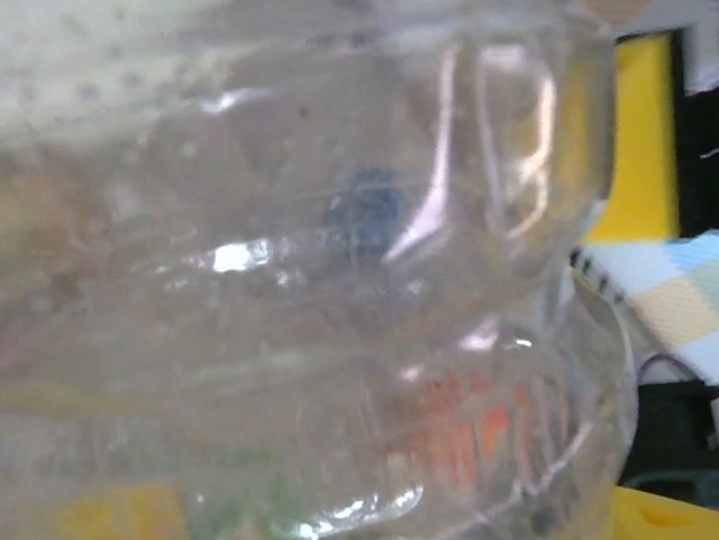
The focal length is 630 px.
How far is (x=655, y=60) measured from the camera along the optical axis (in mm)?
168

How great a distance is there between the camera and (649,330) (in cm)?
75.7

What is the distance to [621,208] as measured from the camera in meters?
0.175

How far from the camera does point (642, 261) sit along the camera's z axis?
71.6 centimetres

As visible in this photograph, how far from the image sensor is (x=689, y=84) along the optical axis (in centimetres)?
17.4

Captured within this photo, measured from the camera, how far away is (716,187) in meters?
0.187

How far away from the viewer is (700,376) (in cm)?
76.2

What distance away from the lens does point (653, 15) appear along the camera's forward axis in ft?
1.893
